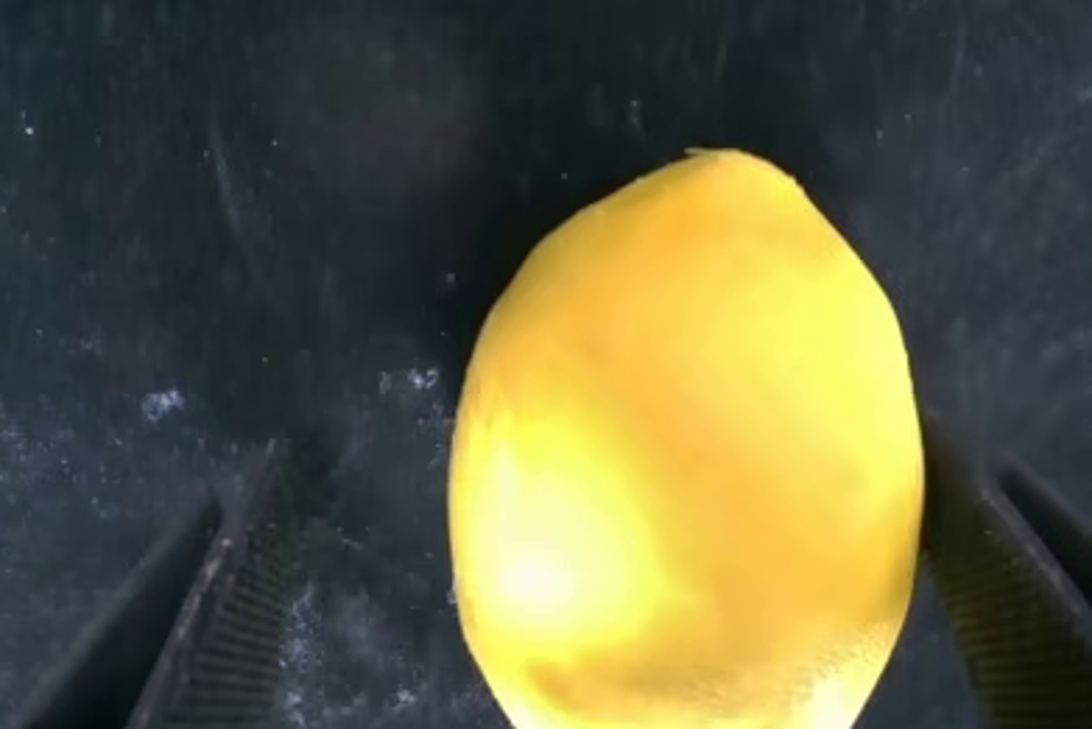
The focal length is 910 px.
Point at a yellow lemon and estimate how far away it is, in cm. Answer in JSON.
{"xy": [688, 470], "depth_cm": 10.2}
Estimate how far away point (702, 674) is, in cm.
10.6
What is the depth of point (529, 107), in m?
0.13
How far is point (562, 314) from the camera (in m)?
0.11
